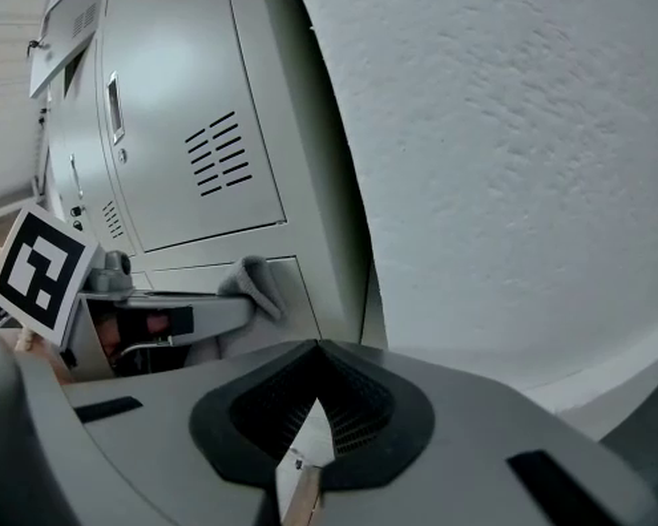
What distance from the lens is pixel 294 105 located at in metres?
0.117

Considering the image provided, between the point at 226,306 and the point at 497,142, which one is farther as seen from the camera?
the point at 226,306

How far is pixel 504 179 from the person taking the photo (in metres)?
0.068

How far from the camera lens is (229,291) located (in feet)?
0.535

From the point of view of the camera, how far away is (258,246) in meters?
0.178

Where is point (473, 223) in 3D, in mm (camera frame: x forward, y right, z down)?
(81, 68, -17)

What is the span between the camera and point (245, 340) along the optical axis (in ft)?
0.548

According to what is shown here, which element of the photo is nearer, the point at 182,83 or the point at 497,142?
the point at 497,142

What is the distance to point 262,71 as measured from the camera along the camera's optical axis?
10.5 cm

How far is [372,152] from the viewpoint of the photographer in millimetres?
79

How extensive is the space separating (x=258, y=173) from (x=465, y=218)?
0.146m

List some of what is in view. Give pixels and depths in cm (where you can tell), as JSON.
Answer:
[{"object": "white textured wall", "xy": [525, 137]}, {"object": "vented door", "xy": [186, 148], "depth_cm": 14.8}, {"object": "cloth", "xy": [257, 284], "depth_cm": 17.4}]

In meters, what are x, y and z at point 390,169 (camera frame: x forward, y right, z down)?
(0.080, 0.027, -0.041)

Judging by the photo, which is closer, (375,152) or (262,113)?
(375,152)

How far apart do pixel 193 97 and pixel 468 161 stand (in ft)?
0.713

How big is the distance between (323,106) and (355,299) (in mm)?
190

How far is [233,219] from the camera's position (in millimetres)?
171

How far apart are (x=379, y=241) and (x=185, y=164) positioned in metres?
0.195
